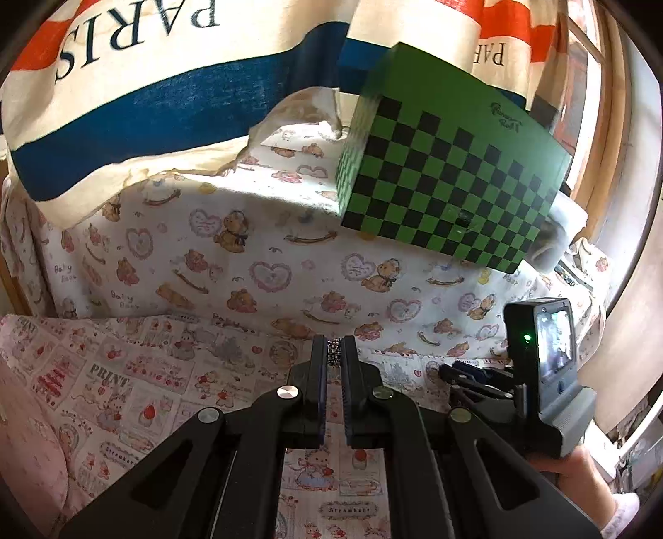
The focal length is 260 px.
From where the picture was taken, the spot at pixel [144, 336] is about 209 millimeters away.
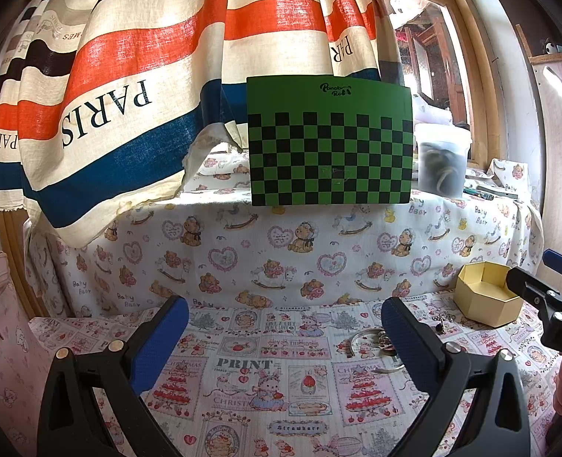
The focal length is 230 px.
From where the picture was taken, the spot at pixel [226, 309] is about 287 millimeters away.
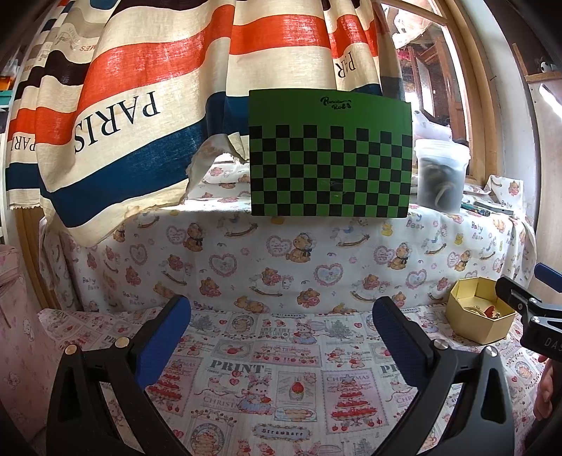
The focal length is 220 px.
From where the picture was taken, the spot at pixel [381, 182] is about 204 millimeters away.
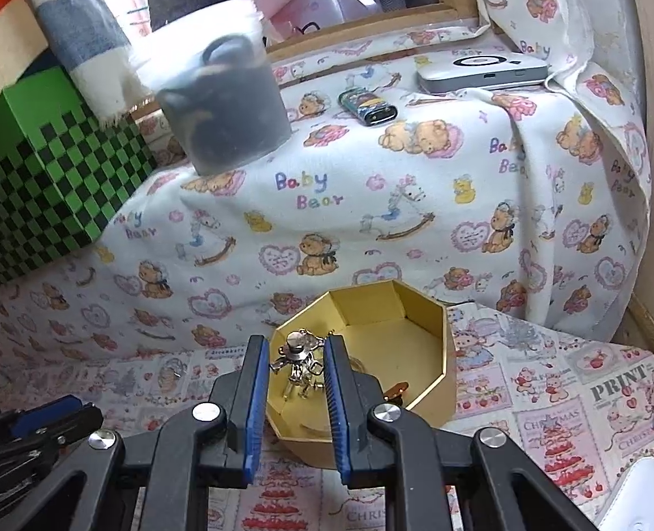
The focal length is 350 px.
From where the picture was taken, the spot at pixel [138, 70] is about 174 millimeters away.
